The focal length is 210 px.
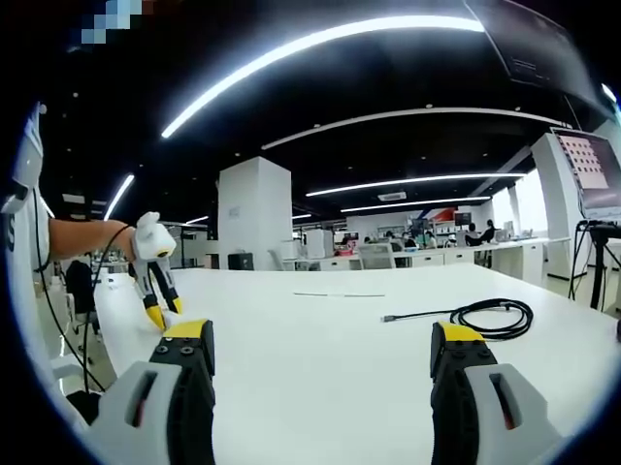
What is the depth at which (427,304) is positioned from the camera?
16.15 inches

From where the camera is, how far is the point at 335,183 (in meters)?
5.28

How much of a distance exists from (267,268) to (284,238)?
829 mm

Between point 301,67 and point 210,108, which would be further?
point 210,108

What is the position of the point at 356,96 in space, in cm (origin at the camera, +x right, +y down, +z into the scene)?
(46.7, -186.3, 223.0)

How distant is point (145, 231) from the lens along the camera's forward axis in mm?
249

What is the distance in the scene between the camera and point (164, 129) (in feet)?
6.55

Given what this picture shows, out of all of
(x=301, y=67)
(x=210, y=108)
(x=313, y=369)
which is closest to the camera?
(x=313, y=369)

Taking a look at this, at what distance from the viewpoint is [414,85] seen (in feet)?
6.22

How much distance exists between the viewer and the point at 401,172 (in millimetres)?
4653

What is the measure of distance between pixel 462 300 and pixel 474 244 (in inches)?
125.87

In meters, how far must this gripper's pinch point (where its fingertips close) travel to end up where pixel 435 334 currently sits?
0.06

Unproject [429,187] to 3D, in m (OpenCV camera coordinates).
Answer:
(3.021, -1.372, 5.059)

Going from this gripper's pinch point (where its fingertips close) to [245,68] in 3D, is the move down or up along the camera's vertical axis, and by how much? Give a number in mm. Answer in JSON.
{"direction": "up", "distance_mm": 1756}

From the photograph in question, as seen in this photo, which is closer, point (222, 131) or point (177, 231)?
point (222, 131)

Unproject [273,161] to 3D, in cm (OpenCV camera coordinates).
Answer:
(-98.5, -153.7, 391.1)

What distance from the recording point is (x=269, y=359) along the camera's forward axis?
235 mm

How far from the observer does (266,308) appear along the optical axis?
0.50 m

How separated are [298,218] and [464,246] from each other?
429.2cm

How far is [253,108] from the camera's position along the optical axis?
2.33 meters

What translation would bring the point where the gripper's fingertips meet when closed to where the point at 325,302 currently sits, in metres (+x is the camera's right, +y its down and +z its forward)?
(0.000, 0.123, 0.404)

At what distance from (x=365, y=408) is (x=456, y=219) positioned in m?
5.86

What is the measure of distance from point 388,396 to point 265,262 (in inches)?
132.17

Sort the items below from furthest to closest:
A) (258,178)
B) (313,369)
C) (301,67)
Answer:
(258,178)
(301,67)
(313,369)

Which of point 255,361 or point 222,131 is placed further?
point 222,131

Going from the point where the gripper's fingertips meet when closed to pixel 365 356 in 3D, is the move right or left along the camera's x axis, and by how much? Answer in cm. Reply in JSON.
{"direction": "right", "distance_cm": 4.7}

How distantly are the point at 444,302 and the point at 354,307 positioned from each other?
0.22 m
